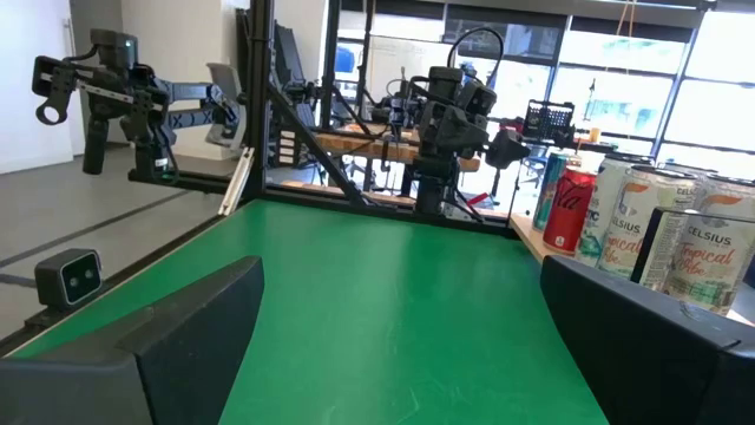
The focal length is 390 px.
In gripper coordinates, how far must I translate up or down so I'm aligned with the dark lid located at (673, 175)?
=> Move 5.3cm down.
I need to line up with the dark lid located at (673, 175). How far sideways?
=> Roughly 31.8cm right.
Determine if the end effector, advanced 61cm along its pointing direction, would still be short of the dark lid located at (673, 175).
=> Nope
